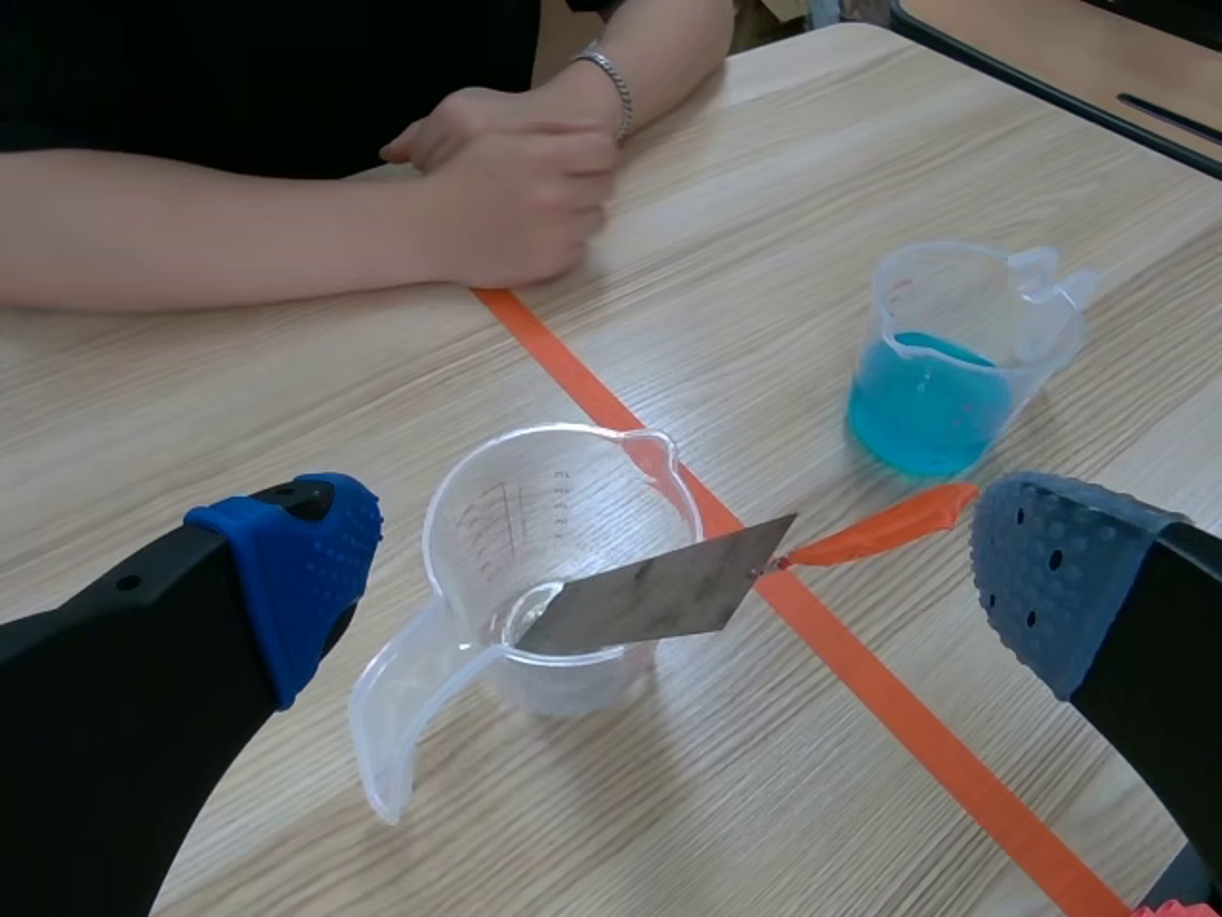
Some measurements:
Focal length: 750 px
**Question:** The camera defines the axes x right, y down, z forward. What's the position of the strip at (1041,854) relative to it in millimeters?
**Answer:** (157, 141, 275)

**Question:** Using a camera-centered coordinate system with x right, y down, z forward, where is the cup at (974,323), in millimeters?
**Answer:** (187, -78, 389)

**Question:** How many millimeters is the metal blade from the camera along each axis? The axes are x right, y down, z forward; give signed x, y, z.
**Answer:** (22, 34, 220)

